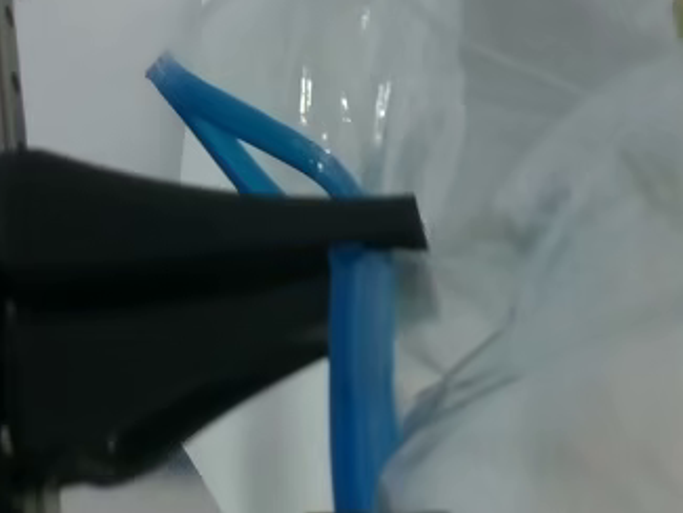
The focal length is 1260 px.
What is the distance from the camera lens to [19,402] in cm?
19.2

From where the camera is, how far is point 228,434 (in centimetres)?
65.7

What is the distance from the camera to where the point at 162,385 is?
0.651ft

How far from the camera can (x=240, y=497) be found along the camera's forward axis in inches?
24.78

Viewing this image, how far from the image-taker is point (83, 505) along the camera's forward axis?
1.31 meters
